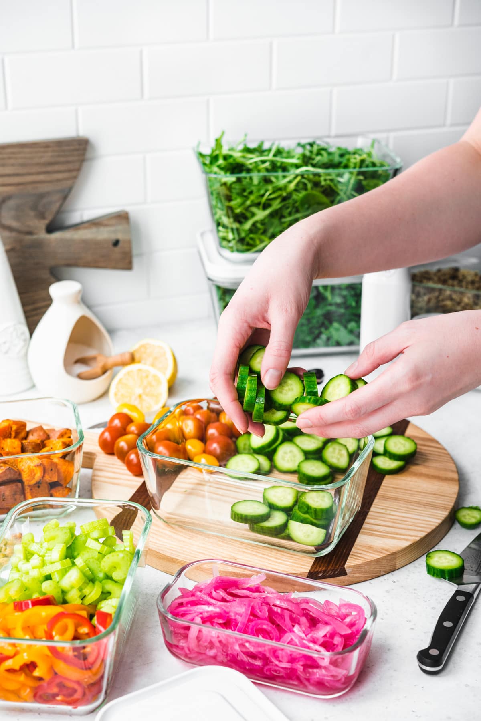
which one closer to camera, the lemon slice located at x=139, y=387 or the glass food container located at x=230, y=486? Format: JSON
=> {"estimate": "glass food container"}
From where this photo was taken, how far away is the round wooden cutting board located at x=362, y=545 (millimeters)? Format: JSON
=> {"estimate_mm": 911}
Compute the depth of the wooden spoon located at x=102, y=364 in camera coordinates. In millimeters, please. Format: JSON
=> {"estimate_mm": 1169}
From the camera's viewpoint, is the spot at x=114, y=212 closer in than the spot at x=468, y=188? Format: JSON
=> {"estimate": false}
